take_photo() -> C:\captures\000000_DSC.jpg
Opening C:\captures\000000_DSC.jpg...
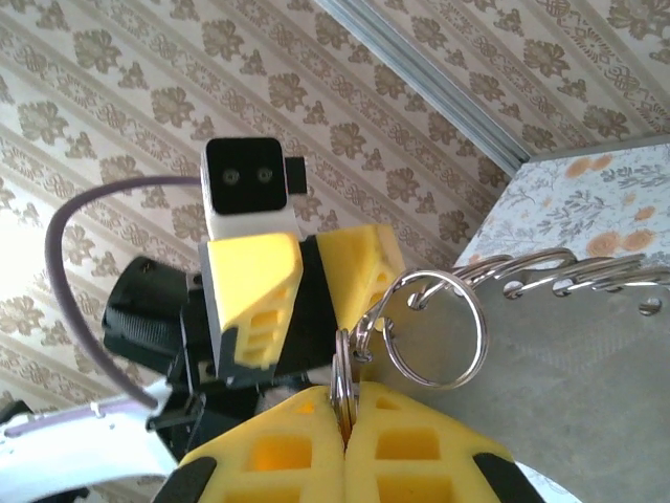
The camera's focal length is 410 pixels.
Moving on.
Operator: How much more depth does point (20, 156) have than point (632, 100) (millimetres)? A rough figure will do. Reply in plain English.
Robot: 101 millimetres more distance.
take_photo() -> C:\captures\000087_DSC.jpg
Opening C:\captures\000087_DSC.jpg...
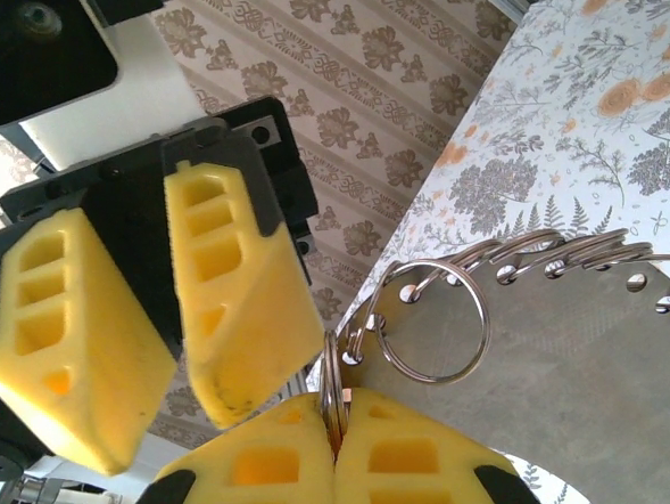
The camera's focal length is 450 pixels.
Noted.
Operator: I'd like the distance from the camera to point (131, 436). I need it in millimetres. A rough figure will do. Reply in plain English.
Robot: About 92 millimetres.
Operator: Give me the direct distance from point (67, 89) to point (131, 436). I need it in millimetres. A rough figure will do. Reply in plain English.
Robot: Best guess: 89 millimetres.
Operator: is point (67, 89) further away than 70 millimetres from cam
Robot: Yes.
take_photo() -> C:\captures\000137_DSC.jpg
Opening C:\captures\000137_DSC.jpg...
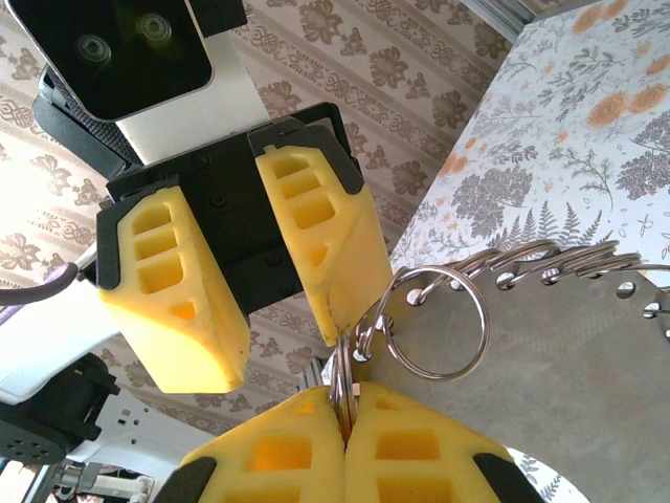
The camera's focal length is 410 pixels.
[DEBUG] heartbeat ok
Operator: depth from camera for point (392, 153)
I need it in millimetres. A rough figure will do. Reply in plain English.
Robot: Estimated at 750 millimetres.
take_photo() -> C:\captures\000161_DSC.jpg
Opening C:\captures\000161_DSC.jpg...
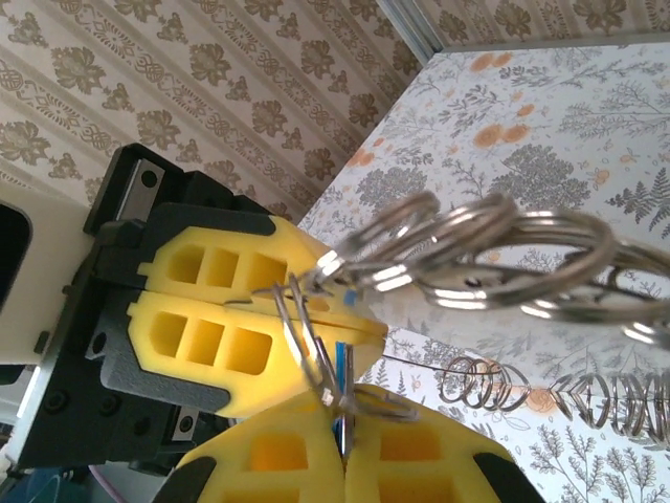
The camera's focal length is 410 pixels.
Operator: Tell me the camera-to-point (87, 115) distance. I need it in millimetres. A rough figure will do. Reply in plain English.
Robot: That's 643 millimetres.
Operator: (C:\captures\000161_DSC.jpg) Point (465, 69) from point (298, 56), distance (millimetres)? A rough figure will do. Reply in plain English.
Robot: About 298 millimetres apart.
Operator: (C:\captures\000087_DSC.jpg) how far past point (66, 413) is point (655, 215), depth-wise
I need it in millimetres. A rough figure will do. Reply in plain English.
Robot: That's about 274 millimetres.
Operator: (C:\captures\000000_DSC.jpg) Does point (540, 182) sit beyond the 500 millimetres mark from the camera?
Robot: Yes.
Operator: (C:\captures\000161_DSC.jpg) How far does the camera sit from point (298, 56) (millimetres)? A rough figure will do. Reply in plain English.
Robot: Point (298, 56) sits about 742 millimetres away.
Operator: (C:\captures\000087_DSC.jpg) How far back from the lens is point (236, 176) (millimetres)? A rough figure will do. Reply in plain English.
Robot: Roughly 109 millimetres from the viewpoint.
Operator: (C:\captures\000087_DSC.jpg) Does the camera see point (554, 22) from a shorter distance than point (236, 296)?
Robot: No.
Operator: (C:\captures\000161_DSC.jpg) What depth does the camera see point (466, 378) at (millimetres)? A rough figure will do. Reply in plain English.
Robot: I'd say 399 millimetres.
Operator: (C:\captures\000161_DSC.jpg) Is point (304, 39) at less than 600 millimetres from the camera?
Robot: No.
